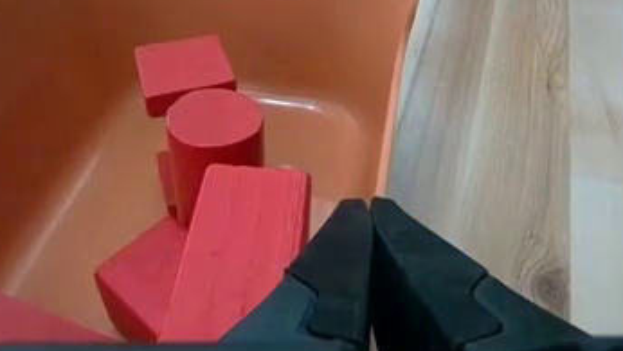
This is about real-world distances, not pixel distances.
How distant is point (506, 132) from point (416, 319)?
204mm

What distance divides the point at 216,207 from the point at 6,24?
0.385 ft

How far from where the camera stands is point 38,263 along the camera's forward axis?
8.13 inches

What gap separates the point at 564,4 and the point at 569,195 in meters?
0.15

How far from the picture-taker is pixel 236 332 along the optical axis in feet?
0.20

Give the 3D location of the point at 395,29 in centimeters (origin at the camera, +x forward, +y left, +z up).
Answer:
(22.9, -3.3, 5.8)

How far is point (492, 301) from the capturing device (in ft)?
0.22

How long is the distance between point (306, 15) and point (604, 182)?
0.14m

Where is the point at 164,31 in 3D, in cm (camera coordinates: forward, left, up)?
(27.1, 6.9, 6.8)

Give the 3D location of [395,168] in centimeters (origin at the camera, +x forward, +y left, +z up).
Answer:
(24.4, -3.5, 0.3)

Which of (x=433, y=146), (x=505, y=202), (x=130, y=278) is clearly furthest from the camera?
(x=433, y=146)

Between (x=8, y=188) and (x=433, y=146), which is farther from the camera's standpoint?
(x=433, y=146)

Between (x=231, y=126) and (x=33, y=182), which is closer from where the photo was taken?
(x=231, y=126)

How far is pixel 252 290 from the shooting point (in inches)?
5.21

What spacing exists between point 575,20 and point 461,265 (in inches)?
11.49

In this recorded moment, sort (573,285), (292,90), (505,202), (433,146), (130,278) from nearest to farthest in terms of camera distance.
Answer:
(130,278) < (573,285) < (505,202) < (433,146) < (292,90)

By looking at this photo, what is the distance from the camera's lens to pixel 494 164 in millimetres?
244

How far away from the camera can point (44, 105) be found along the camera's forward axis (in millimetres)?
222

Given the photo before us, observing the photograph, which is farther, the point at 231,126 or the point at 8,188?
the point at 8,188

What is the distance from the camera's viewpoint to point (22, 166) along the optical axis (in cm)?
21.3

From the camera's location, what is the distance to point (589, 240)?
0.22m

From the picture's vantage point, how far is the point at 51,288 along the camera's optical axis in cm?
20.0

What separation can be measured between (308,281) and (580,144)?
21.6 cm
